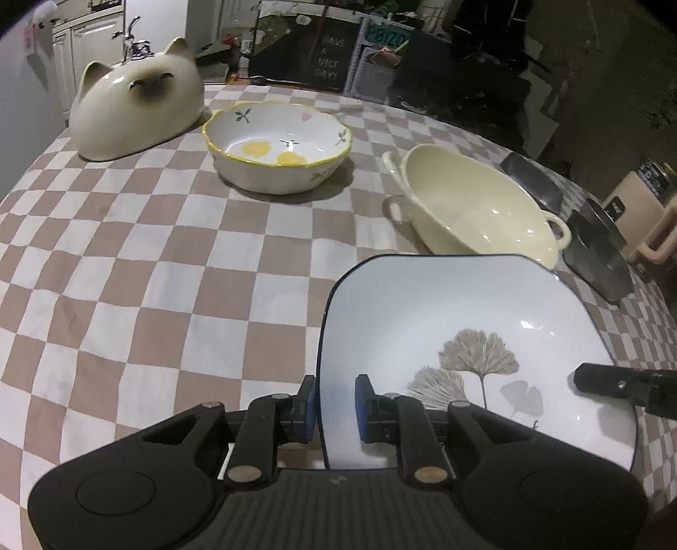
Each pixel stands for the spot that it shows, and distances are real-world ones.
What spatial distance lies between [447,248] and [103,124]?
1.190 feet

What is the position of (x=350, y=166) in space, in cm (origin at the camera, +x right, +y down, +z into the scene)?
(1.3, -15.8, 32.6)

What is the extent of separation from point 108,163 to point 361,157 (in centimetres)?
29.7

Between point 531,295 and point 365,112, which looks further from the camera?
point 365,112

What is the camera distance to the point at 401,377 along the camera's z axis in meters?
0.176

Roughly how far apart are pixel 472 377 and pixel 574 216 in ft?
1.200

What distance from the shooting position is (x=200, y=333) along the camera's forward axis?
187 mm

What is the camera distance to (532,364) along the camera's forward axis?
18.4 cm

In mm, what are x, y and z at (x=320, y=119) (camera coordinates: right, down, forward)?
(-19, -213, 309)

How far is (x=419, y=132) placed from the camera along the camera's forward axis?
0.431 m

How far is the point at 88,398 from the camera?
14.3 cm

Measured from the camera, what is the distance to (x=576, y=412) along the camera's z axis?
6.01 inches

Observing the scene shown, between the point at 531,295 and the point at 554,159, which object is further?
the point at 554,159

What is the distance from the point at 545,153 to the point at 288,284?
9.563 ft

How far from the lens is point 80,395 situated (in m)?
0.142

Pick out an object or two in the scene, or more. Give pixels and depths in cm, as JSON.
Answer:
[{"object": "checked tablecloth", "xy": [169, 275], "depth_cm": 20.3}, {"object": "cream bowl", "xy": [474, 215], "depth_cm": 32.9}, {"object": "plate", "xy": [466, 339], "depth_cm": 19.5}]

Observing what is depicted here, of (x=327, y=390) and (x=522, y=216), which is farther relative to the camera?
(x=522, y=216)

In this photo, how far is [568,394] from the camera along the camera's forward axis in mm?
162
